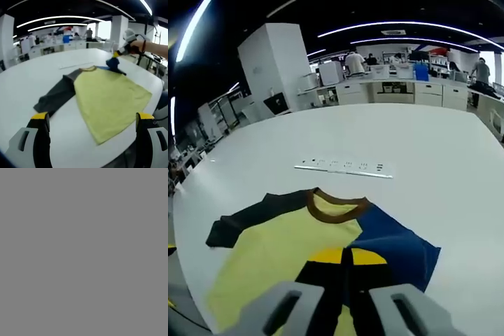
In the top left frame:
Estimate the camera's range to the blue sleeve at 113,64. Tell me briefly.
Around 43.8 cm.

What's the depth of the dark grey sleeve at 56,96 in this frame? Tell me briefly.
It's 29.8 cm away.

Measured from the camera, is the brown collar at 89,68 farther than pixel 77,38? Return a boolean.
false

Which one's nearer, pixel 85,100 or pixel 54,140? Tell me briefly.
I'd say pixel 54,140.

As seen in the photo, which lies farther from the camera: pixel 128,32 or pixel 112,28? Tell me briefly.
Probably pixel 112,28.

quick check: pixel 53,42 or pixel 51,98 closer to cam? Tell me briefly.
Pixel 51,98 is closer.

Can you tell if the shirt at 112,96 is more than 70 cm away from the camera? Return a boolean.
false

